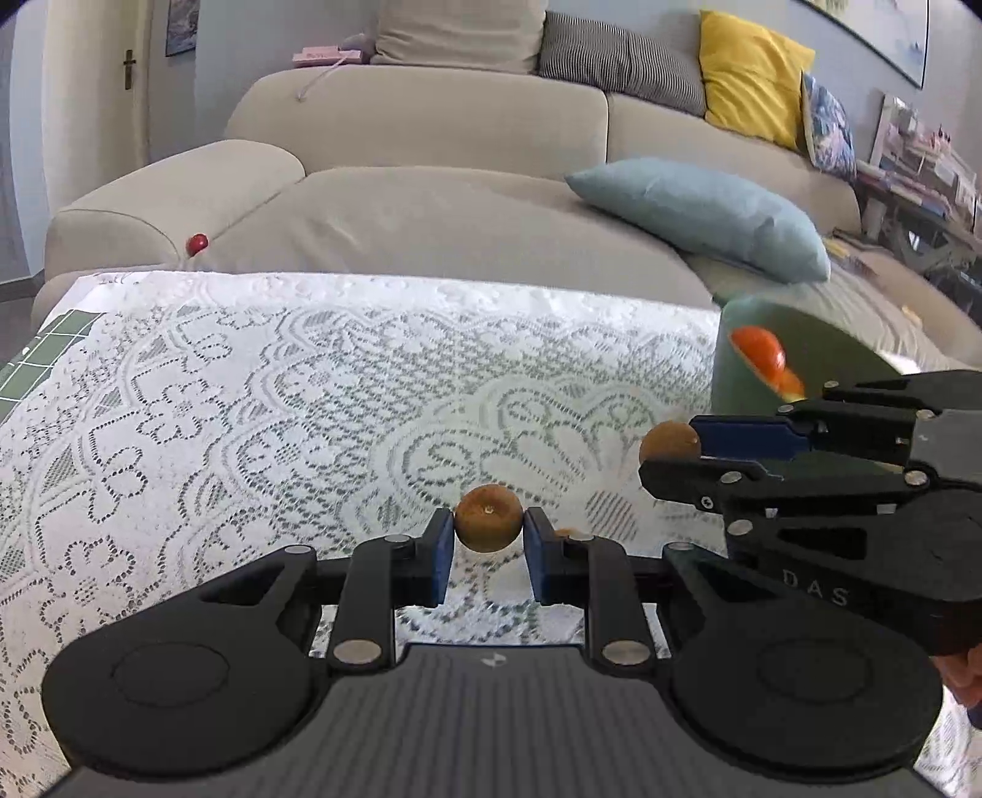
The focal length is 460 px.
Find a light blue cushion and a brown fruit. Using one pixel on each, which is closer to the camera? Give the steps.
Light blue cushion: pixel (707, 212), depth ≈ 60.4 cm
Brown fruit: pixel (489, 514), depth ≈ 14.8 cm
Depths: 14.8 < 60.4
Closer to the camera: brown fruit
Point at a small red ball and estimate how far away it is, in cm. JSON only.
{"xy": [199, 242], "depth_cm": 52.2}
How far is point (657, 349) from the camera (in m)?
0.382
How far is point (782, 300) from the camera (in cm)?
58.6
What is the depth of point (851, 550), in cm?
8.4
